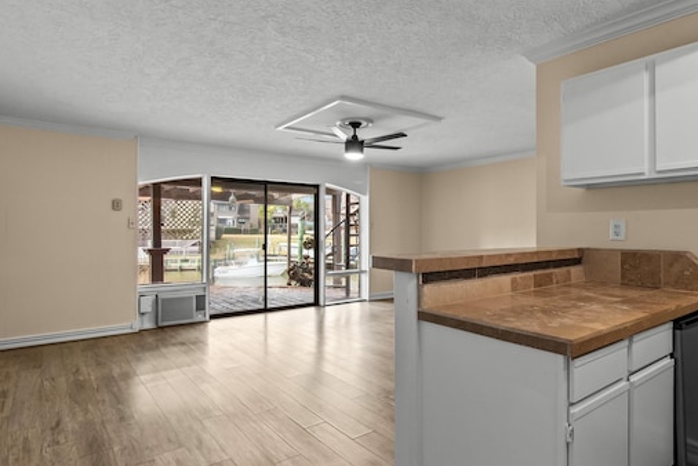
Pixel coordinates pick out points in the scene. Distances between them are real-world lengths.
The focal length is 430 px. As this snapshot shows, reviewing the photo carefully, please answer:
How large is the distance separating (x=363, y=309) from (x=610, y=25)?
5283mm

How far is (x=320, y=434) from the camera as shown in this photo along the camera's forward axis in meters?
2.67

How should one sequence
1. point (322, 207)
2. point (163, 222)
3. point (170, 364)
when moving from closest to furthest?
point (170, 364)
point (163, 222)
point (322, 207)

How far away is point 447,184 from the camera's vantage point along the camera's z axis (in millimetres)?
8080

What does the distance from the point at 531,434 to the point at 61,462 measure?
249cm

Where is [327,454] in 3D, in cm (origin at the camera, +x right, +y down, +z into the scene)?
(-12, 126, 243)

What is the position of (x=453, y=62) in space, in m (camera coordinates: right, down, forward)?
(0.80, -1.30, 3.26)

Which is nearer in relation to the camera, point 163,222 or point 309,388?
point 309,388

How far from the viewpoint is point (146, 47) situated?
119 inches

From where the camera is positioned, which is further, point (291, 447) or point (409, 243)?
point (409, 243)

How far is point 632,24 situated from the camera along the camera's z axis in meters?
2.51

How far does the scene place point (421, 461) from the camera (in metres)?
1.83

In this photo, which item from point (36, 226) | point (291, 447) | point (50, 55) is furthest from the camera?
point (36, 226)

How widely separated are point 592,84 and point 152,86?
339cm

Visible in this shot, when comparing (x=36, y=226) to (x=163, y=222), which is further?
(x=163, y=222)

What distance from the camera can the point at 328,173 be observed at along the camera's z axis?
24.5ft

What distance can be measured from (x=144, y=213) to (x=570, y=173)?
5.23 m

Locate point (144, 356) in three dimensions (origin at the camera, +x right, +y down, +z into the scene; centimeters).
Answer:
(-211, 128, 448)

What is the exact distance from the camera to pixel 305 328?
5.64m

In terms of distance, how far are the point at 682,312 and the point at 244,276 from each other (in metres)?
5.82

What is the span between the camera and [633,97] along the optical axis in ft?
7.59

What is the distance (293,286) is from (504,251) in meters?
5.53

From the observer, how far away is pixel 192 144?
608cm
